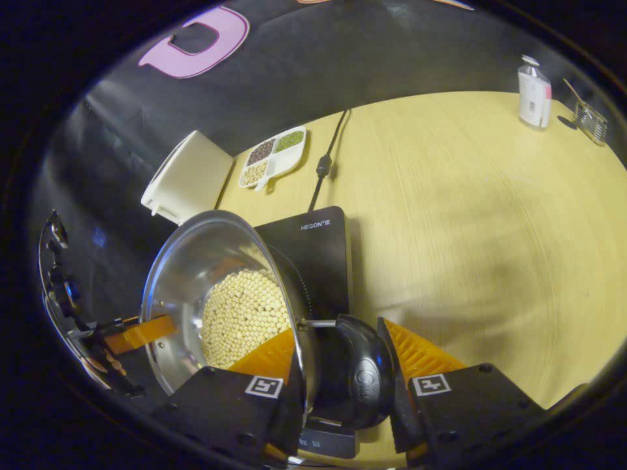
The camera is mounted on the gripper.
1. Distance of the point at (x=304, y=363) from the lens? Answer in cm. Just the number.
9.1
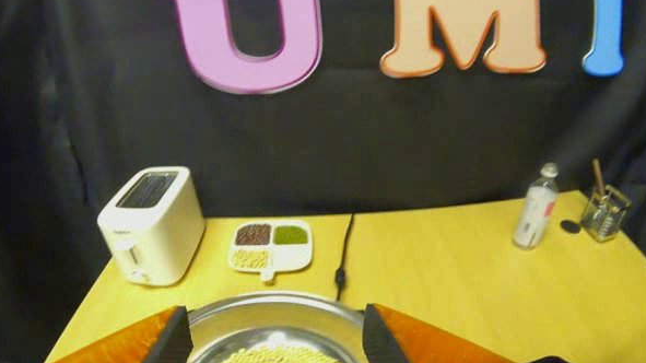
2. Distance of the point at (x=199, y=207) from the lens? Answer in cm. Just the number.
66.0
